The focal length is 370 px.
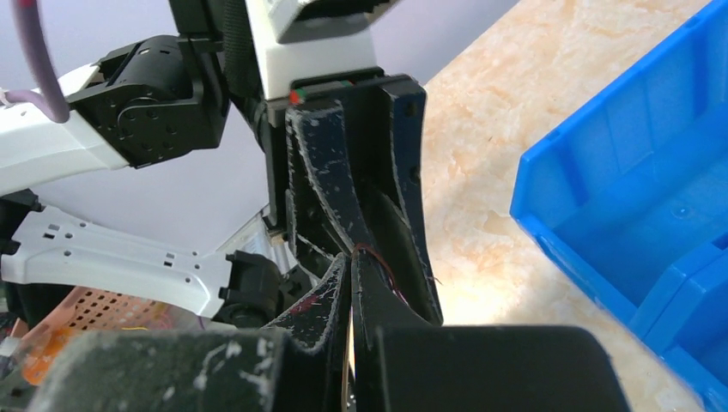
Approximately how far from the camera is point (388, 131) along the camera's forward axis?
17.5cm

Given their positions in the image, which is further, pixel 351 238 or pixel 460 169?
pixel 460 169

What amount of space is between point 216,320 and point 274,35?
36.4 centimetres

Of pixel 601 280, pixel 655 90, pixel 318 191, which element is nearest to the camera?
pixel 318 191

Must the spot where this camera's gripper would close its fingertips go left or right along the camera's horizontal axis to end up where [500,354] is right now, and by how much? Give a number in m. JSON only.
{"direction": "right", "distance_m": 0.016}

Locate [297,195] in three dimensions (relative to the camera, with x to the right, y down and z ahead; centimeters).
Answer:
(-3.2, -0.6, 17.9)

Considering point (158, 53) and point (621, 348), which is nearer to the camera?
point (158, 53)

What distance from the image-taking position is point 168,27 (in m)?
0.536

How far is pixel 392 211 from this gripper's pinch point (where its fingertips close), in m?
0.049

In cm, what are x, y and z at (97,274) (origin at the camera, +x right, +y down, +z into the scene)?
(-26.3, 6.5, 36.2)

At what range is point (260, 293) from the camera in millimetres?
437

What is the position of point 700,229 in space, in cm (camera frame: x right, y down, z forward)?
(28.6, 1.8, 31.2)

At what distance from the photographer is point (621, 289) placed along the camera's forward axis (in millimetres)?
323

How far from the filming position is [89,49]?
519 mm

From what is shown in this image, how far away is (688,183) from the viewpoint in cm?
33.5

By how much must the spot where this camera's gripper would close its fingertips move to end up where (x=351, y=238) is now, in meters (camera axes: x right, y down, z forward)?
(-0.002, -0.007, 0.020)

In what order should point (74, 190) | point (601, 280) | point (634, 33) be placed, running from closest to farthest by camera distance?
1. point (601, 280)
2. point (634, 33)
3. point (74, 190)

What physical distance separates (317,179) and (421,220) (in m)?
0.060

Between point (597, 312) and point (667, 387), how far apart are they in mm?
70

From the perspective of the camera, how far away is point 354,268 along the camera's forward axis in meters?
0.122

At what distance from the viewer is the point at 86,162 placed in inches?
10.14

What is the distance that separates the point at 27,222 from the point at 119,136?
0.625ft

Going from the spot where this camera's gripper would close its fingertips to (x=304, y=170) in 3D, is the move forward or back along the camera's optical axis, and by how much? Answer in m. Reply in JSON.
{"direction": "forward", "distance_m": 0.018}

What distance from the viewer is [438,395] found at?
30mm

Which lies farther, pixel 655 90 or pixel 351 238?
pixel 655 90

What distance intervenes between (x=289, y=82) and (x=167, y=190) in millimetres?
613

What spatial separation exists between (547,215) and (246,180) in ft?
1.793
